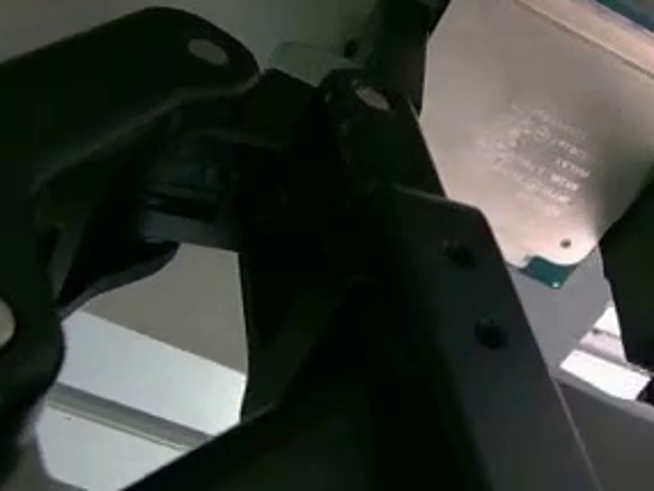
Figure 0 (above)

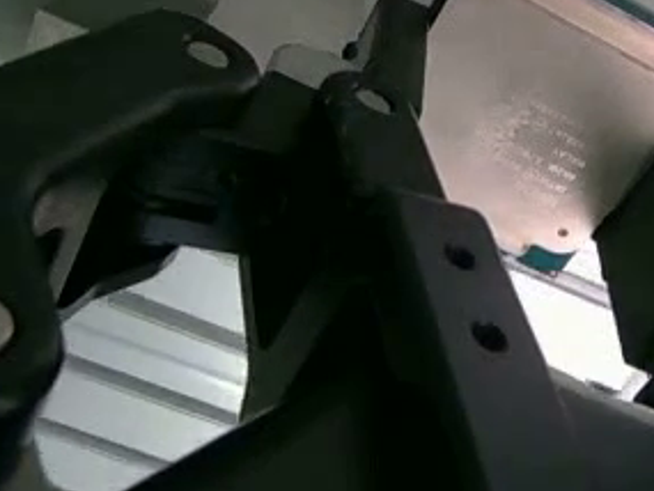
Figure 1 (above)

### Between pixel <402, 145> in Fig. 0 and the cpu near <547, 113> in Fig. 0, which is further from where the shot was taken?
Measured from the camera, the farther of the cpu near <547, 113> in Fig. 0 and pixel <402, 145> in Fig. 0 is the cpu near <547, 113> in Fig. 0.

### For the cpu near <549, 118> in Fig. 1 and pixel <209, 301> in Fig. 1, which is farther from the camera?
Between the cpu near <549, 118> in Fig. 1 and pixel <209, 301> in Fig. 1, the greater distance from the camera belongs to pixel <209, 301> in Fig. 1.

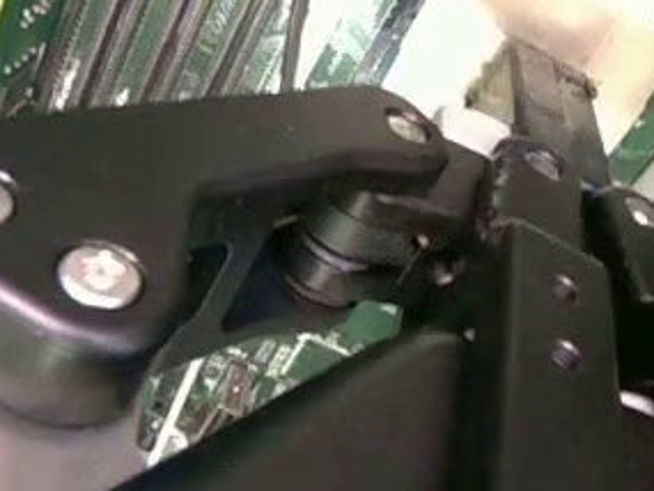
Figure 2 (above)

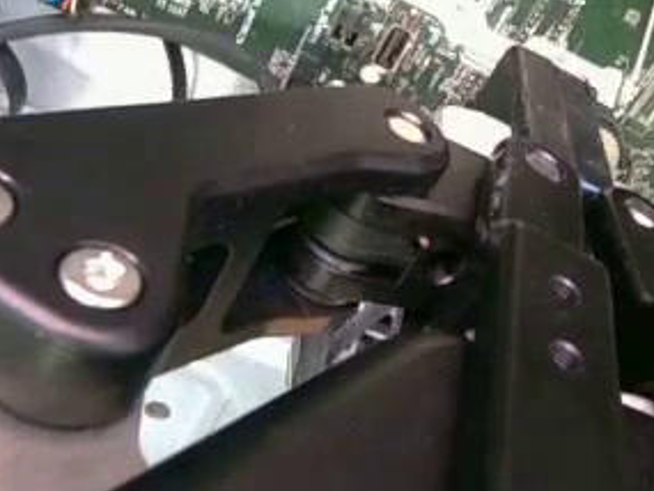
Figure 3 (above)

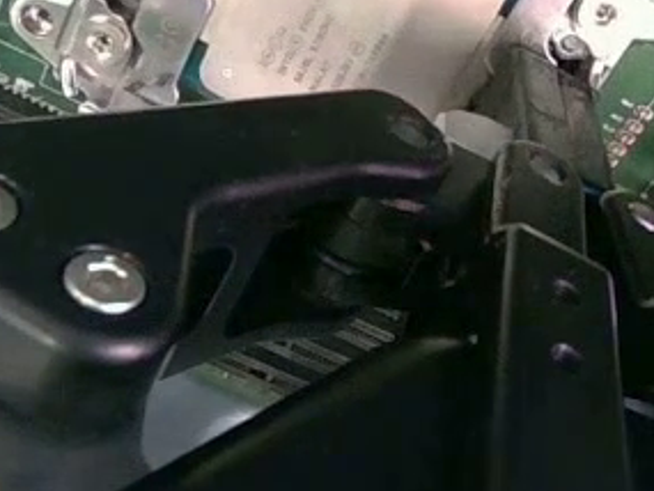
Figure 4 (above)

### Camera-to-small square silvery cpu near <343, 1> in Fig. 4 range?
The photo places the small square silvery cpu near <343, 1> in Fig. 4 at a depth of 14.6cm.

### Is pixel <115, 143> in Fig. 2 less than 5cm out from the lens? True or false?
false

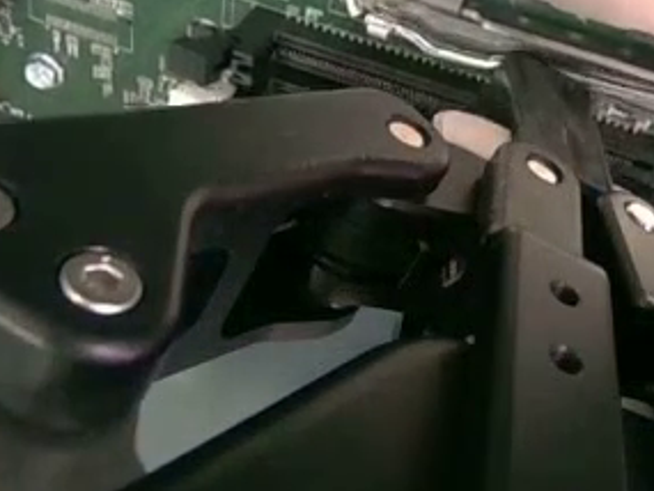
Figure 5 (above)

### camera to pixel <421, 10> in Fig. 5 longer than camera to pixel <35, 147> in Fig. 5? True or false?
true

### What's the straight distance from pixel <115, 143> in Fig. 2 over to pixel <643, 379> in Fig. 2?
A string stretched from pixel <115, 143> in Fig. 2 to pixel <643, 379> in Fig. 2 would measure 6.1cm.

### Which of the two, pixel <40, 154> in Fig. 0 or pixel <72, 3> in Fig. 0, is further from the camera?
Of pixel <40, 154> in Fig. 0 and pixel <72, 3> in Fig. 0, the one sitting further away is pixel <72, 3> in Fig. 0.

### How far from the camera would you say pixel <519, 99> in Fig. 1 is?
Looking through the camera, pixel <519, 99> in Fig. 1 is about 13.7cm away.

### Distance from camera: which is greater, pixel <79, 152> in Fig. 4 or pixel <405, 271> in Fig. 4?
Depth comparison of pixel <79, 152> in Fig. 4 and pixel <405, 271> in Fig. 4: the farther is pixel <405, 271> in Fig. 4.

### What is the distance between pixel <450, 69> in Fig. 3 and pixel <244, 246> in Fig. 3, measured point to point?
The distance from pixel <450, 69> in Fig. 3 to pixel <244, 246> in Fig. 3 is 16.6cm.

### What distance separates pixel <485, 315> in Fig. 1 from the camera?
The z-distance from the camera to pixel <485, 315> in Fig. 1 is 8.0cm.

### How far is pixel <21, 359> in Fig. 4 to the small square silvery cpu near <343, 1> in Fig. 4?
Measured point to point, pixel <21, 359> in Fig. 4 and the small square silvery cpu near <343, 1> in Fig. 4 are 9.2cm apart.

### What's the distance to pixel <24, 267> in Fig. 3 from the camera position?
The estimated depth of pixel <24, 267> in Fig. 3 from the camera is 7.1cm.

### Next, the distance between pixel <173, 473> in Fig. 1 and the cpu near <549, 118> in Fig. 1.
Measured point to point, pixel <173, 473> in Fig. 1 and the cpu near <549, 118> in Fig. 1 are 9.1cm apart.

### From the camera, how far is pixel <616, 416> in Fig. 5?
By my estimate, pixel <616, 416> in Fig. 5 is 7.7cm from the camera.

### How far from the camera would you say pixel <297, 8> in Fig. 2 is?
The estimated depth of pixel <297, 8> in Fig. 2 from the camera is 16.3cm.

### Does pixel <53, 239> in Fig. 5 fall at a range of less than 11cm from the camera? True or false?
true

